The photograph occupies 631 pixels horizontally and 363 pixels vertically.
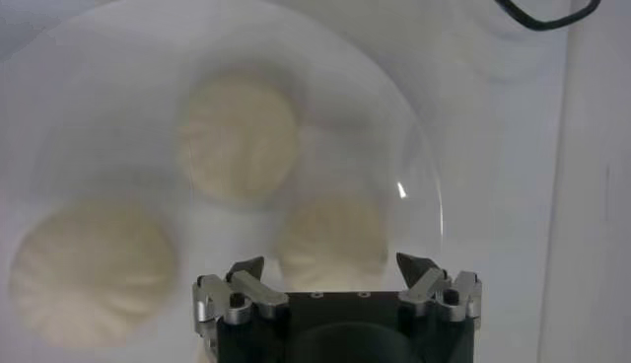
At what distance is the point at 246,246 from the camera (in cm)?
22.8

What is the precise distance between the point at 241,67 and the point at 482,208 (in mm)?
239

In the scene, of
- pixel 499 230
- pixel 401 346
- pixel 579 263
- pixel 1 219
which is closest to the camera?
pixel 401 346

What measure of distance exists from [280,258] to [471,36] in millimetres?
252

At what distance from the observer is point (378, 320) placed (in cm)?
14.4

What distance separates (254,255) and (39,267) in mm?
122

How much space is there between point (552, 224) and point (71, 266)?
403 mm

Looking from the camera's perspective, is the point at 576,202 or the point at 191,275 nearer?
the point at 191,275

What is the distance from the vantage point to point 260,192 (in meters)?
0.23

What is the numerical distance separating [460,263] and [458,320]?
16.0cm

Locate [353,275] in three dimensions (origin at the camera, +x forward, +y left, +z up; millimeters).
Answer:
(247, -27, -67)

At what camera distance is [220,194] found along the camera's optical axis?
0.723 ft

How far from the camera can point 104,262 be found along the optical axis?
19.2 centimetres

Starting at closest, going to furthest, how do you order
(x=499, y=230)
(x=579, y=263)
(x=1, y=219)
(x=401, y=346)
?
(x=401, y=346) → (x=1, y=219) → (x=499, y=230) → (x=579, y=263)

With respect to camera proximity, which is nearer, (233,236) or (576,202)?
(233,236)

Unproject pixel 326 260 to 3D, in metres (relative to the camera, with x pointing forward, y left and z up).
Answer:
(0.240, -0.007, -0.054)

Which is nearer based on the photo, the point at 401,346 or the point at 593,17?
the point at 401,346

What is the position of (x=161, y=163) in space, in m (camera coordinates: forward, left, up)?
(0.207, 0.100, 0.016)

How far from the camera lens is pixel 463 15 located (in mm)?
282

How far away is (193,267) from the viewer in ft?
0.71

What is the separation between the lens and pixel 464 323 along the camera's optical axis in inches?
5.71

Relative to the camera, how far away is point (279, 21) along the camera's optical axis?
0.21 meters

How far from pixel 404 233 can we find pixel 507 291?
13.7cm
